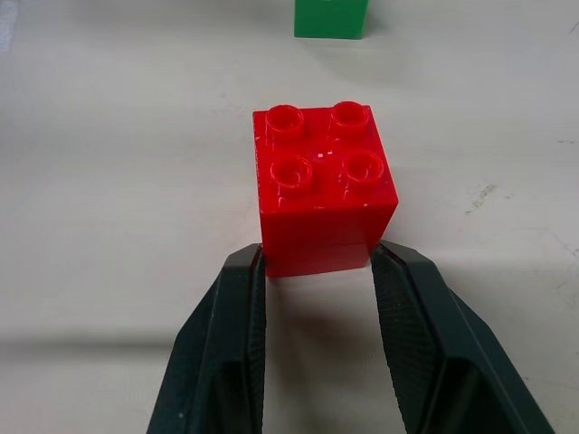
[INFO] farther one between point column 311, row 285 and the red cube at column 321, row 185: point column 311, row 285
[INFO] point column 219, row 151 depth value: 4.9 inches
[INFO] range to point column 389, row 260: 3.3 inches
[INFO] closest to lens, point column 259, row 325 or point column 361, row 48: point column 259, row 325
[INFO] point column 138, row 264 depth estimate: 4.1 inches
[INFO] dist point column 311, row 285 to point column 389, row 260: 1.1 inches
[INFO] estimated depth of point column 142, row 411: 3.5 inches
